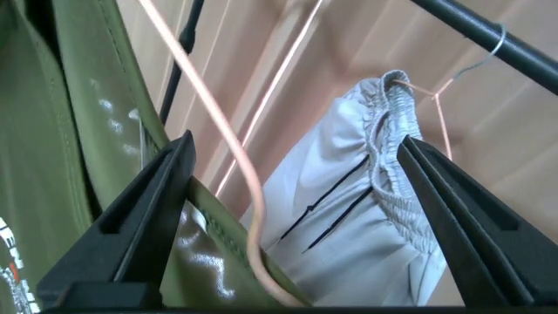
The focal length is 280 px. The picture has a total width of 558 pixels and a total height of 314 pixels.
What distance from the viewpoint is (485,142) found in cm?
47.5

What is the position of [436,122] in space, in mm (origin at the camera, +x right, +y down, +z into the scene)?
(290, -64, 511)

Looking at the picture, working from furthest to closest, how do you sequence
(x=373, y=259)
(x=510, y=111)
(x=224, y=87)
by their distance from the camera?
(x=224, y=87), (x=510, y=111), (x=373, y=259)

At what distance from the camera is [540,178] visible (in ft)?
1.437

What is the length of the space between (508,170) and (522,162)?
0.073ft

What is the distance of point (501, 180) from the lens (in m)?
0.471

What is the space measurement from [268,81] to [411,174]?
58.3 centimetres

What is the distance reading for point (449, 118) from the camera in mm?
497

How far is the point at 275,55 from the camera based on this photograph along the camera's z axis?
64.6 centimetres

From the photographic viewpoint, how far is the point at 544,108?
16.38 inches

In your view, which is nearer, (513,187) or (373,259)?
(373,259)

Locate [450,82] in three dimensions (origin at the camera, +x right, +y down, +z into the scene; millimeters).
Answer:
(292, -127, 472)

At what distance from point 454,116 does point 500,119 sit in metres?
0.065

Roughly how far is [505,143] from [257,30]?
50.0 centimetres

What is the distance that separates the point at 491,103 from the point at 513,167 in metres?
0.112

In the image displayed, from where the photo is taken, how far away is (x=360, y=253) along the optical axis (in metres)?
0.335

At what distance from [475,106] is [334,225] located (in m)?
0.315

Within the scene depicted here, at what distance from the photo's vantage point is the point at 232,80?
706mm

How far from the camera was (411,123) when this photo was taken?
0.375 m

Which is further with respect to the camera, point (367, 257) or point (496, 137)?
point (496, 137)

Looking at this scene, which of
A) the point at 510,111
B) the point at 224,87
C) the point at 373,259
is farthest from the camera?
the point at 224,87

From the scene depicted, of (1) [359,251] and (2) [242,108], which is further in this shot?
(2) [242,108]

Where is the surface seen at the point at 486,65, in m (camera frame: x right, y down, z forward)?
(0.331, -0.145, 0.440)
